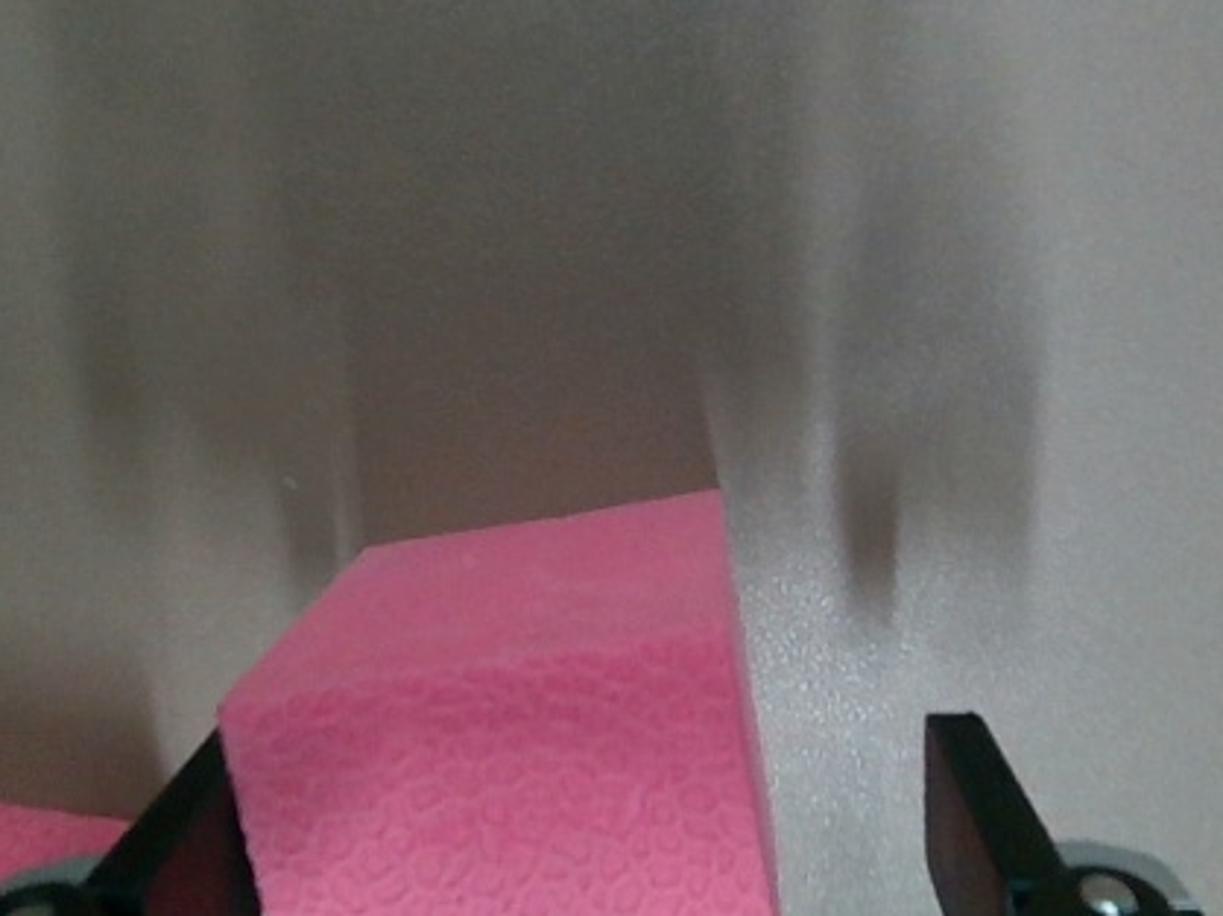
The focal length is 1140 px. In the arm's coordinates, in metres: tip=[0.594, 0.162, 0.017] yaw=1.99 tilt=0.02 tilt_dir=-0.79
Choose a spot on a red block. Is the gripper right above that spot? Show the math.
Red block: at (516, 782)
Spot straight below the gripper: (604, 732)
Offset right in the image ≈ -0.006 m
Offset up in the image ≈ 0.013 m (measured parallel to the ground, though from here the point appears below the landing spot)
Image right, in the arm's axes = (cos(yaw), sin(yaw)) = (cos(1.99), sin(1.99)) = (-0.407, 0.913)
Image up, in the arm's axes = (-sin(yaw), cos(yaw)) = (-0.913, -0.407)
Move = offset right × image right + offset up × image up = -0.006 × (-0.407, 0.913) + 0.013 × (-0.913, -0.407) = (-0.009, -0.011) m
New position = tip + move = (0.594, 0.162) + (-0.009, -0.011) = (0.585, 0.151) m
Length of the move = √((-0.009)² + (-0.011)²) = 0.014 m
Lined up (within 0.02 m)? 0.014 < 0.02, so yes
